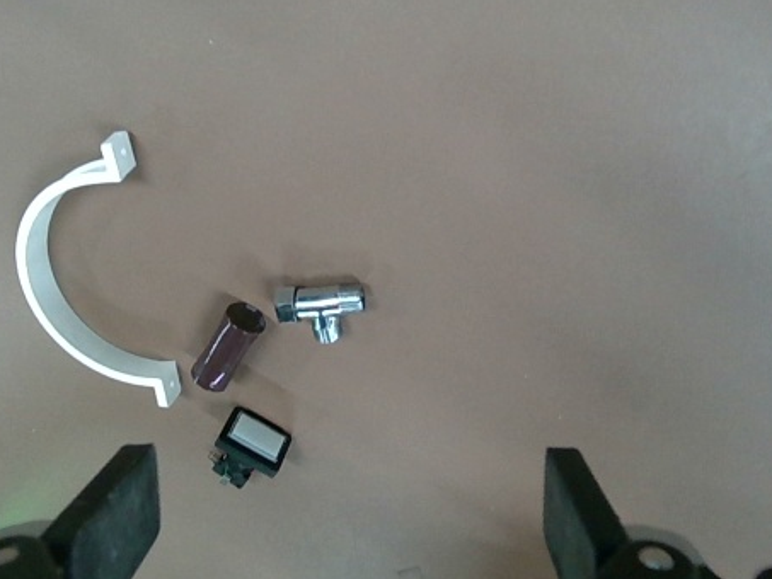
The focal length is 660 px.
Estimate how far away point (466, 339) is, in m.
0.452
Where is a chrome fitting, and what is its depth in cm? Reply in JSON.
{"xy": [319, 305], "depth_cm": 43.4}
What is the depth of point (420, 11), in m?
0.372
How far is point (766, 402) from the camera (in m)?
0.444
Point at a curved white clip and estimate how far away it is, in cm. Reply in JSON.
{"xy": [55, 288], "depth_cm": 47.3}
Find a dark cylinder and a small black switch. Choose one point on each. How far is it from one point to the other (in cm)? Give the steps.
Dark cylinder: pixel (225, 344), depth ≈ 44.7 cm
Small black switch: pixel (251, 447), depth ≈ 47.7 cm
Gap in the image plane ≈ 8.0 cm
Depth gap = 47.7 - 44.7 = 3.0 cm
Straight-line distance = √(gap in the image plane² + depth gap²) = √(8.0² + 3.0²) = 8.5 cm
